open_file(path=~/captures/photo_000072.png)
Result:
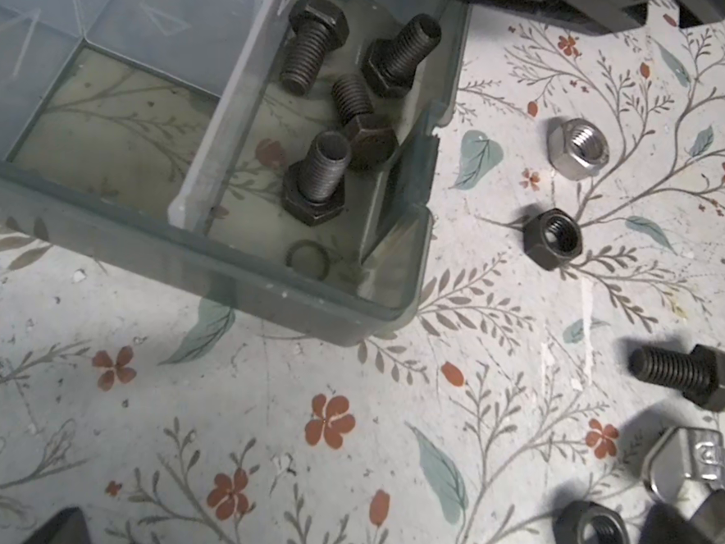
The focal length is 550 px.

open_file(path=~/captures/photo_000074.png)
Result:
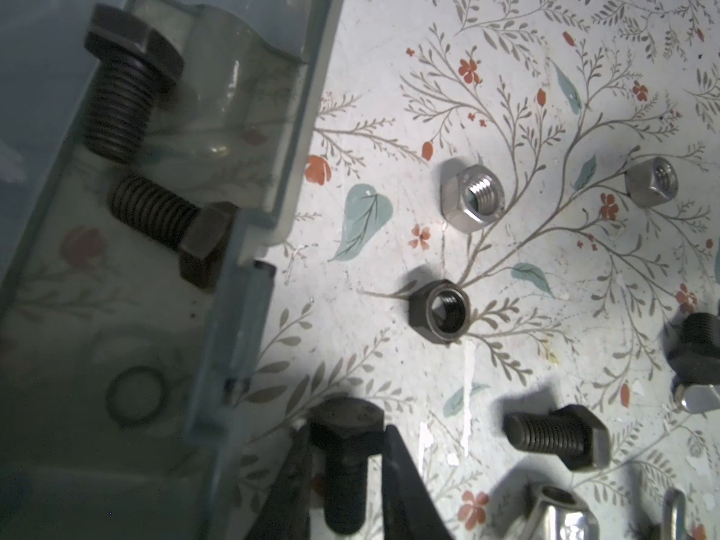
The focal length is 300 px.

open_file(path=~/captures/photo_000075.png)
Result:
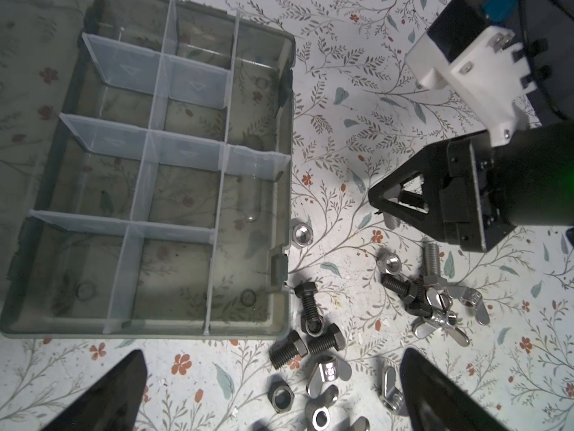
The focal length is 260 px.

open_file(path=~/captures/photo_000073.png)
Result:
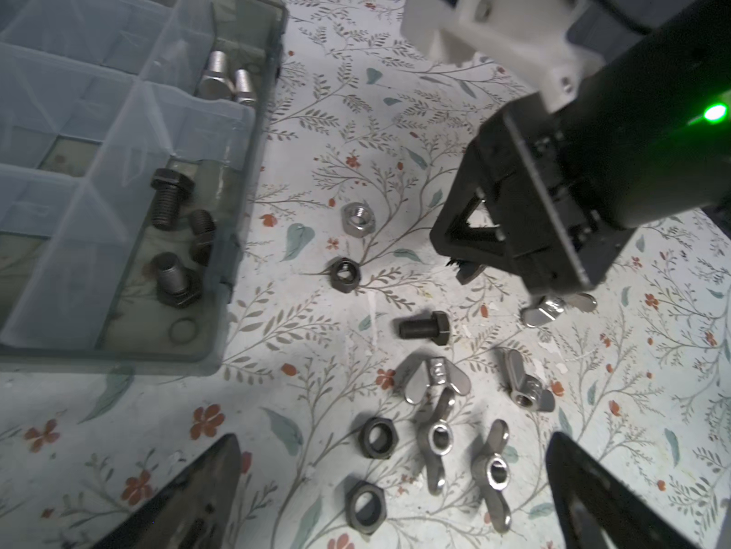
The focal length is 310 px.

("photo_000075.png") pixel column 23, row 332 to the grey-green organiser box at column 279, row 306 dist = 18.5 centimeters
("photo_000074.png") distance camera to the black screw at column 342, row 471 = 8.9 centimeters
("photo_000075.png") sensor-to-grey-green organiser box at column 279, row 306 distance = 23.6 centimeters
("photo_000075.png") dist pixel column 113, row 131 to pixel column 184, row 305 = 15.3 centimeters
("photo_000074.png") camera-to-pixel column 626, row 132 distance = 19.3 centimeters
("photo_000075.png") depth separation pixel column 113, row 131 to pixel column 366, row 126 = 15.2 centimeters
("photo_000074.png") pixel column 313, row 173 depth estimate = 11.6 centimeters
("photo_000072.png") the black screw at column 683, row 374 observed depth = 21.6 centimeters
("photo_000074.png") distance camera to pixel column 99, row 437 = 8.1 centimeters
